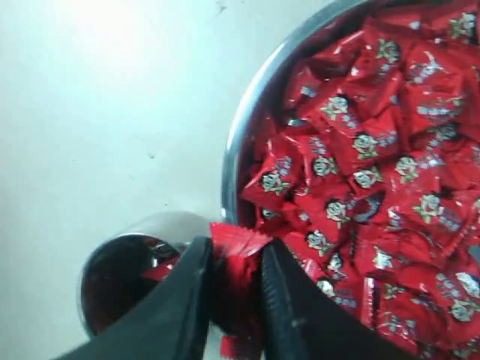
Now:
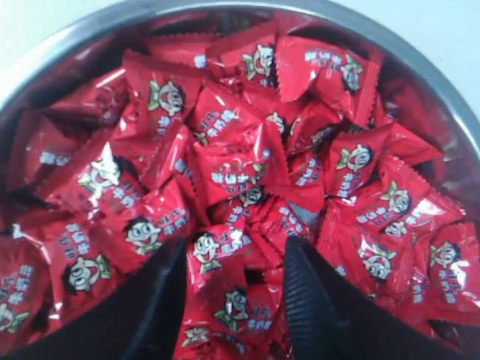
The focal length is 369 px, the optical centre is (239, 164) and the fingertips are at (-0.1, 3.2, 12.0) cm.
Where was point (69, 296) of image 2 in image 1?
[313, 177]
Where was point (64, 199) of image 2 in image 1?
[312, 119]
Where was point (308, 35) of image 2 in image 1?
out of view
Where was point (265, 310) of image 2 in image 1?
[454, 215]
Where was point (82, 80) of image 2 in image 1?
[331, 40]
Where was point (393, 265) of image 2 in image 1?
out of view
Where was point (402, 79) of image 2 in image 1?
out of view
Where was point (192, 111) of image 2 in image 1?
[404, 62]
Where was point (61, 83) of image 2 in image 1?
[317, 43]
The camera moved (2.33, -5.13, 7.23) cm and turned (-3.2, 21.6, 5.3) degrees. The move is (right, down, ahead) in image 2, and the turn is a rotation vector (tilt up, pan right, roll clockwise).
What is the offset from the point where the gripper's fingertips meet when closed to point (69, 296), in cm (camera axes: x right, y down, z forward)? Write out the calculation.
In image 1: (313, 177)
Lens distortion: small
With the camera's turn undone = (313, 177) rotated by (3.2, -21.6, -5.3) degrees = (172, 156)
Disparity in y = 156 - 296 = -140 px
Pixels from centre = 156 - 164 = -8 px
Depth = (focal length * move down - pixels from centre * move ahead) / disparity = (369 * (-5.13) - (-8) * 7.23) / (-140) = (-1892.97 - (-57.84)) / (-140) = -1835.13 / (-140) = 13.1 cm
Right of the camera = (x - centre x) * depth / focal length = (69 - 239) * 13.1 / 369 = -6.0 cm
Down from the camera = (y - centre y) * depth / focal length = (296 - 164) * 13.1 / 369 = 4.7 cm
Offset = (right, down, depth) - fingertips = (-6.0, 4.7, 13.1) - (-0.1, 3.2, 12.0) = (-5.9, 1.5, 1.1) cm
Between the fingers? no
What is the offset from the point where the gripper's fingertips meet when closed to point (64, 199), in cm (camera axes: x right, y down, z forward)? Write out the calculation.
In image 1: (312, 119)
Lens distortion: small
With the camera's turn undone = (312, 119) rotated by (3.2, -21.6, -5.3) degrees = (166, 98)
Disparity in x = 166 - 64 = 102 px
Pixels from centre = 166 - 239 = -73 px
Depth = (focal length * move right - pixels from centre * move ahead) / disparity = (369 * 2.33 - (-73) * 7.23) / 102 = (859.77 - (-527.79)) / 102 = 1387.56 / 102 = 13.6 cm
Right of the camera = (x - centre x) * depth / focal length = (64 - 239) * 13.6 / 369 = -6.4 cm
Down from the camera = (y - centre y) * depth / focal length = (199 - 164) * 13.6 / 369 = 1.3 cm
Offset = (right, down, depth) - fingertips = (-6.4, 1.3, 13.6) - (-0.1, 3.2, 12.0) = (-6.3, -1.9, 1.6) cm
Between the fingers? no
